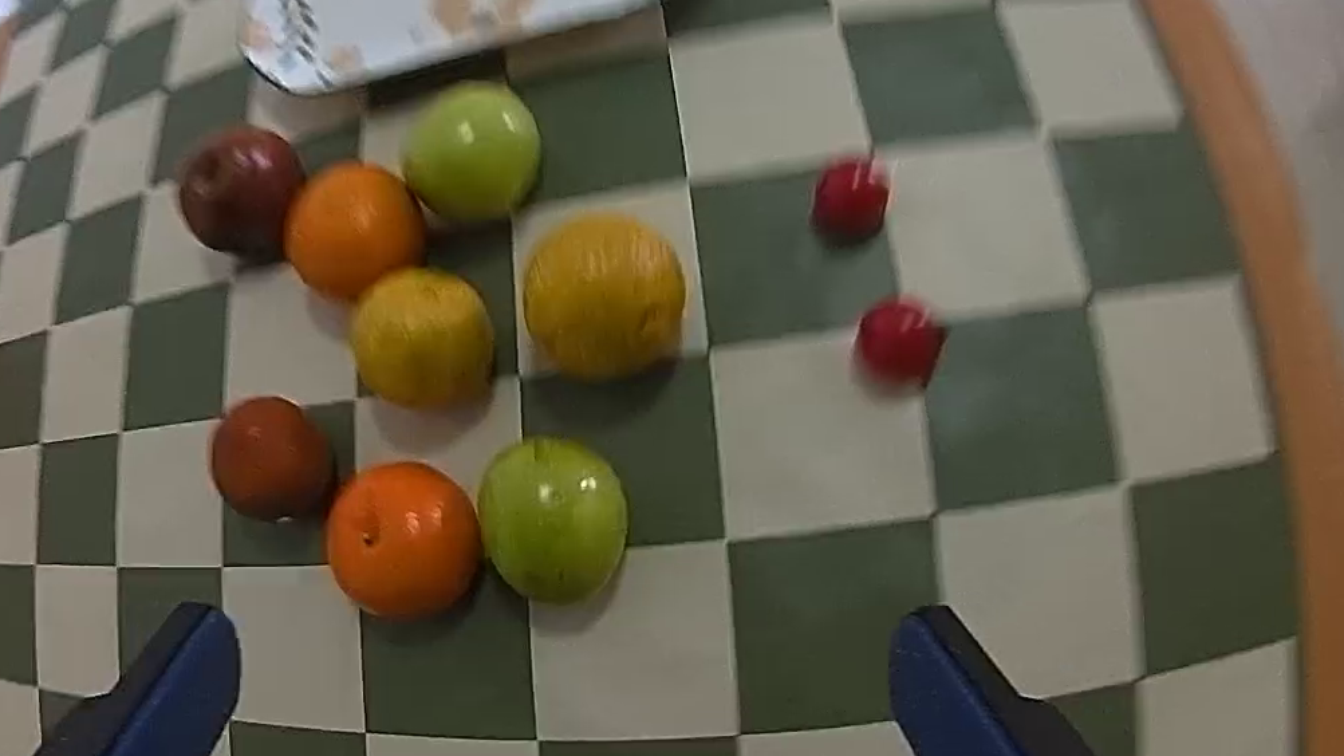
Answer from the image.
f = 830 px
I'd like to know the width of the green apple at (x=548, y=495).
Around 5.3 cm.
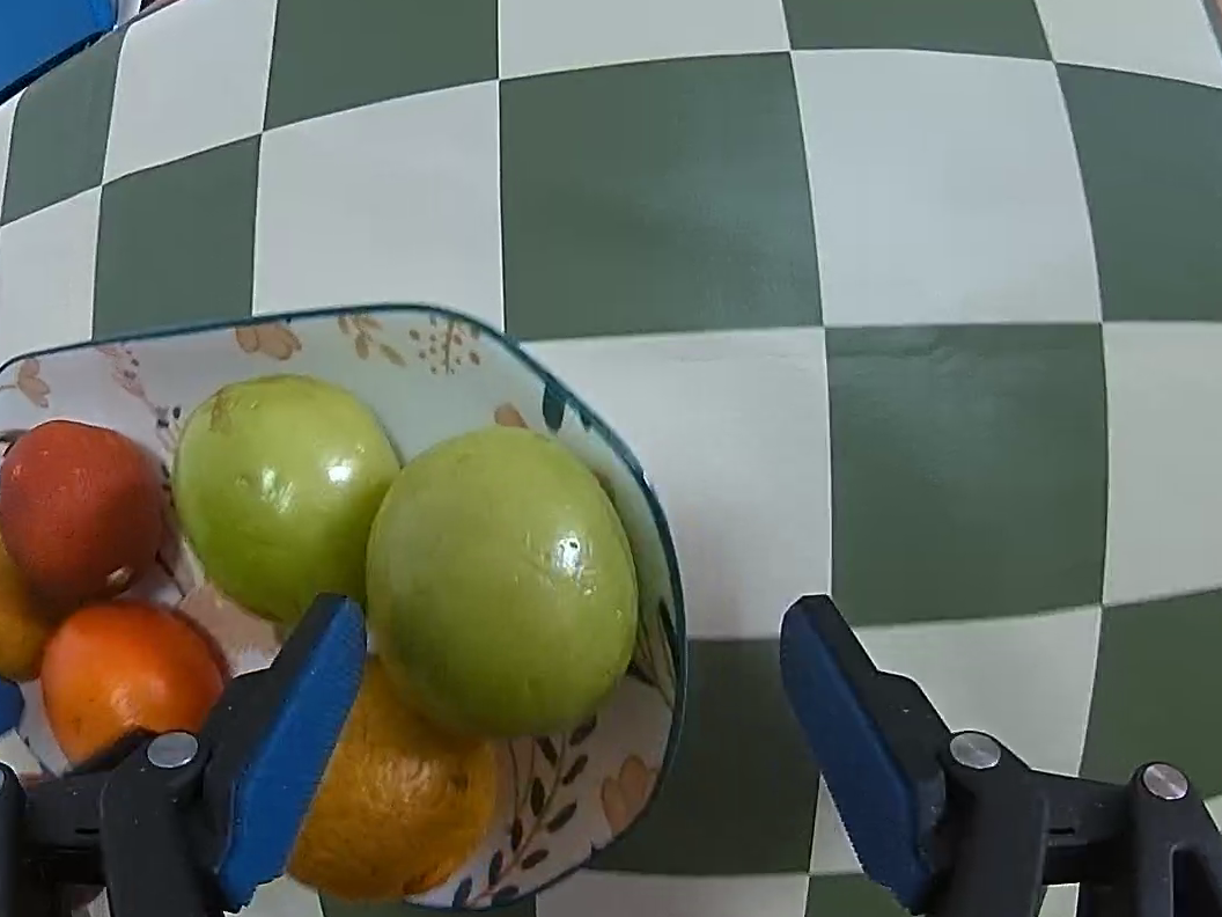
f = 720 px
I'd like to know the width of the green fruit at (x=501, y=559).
Around 5.0 cm.
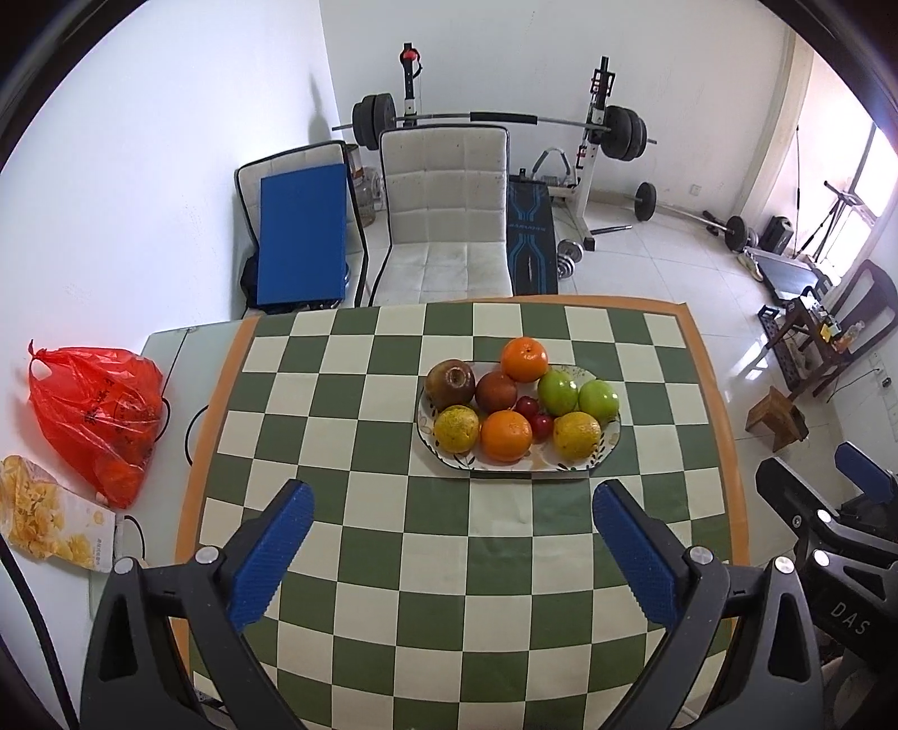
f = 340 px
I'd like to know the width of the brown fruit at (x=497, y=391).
Around 5.3 cm.
